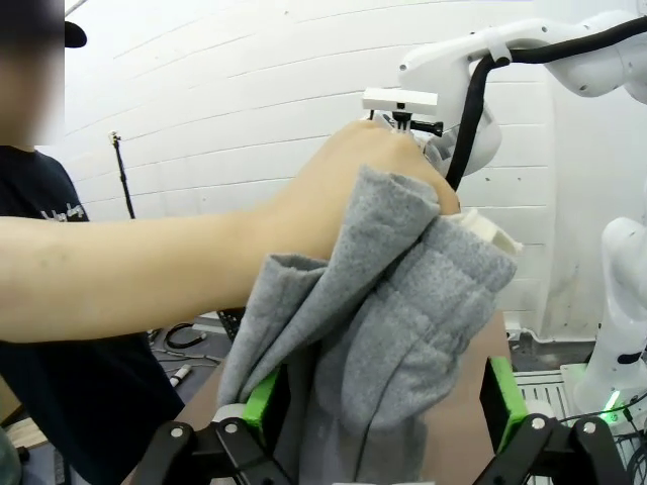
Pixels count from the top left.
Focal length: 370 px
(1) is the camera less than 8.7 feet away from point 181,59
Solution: yes
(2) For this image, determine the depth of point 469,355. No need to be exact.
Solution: The camera sees point 469,355 at a depth of 2 feet.
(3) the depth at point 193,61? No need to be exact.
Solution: Measured from the camera, point 193,61 is 6 feet away.
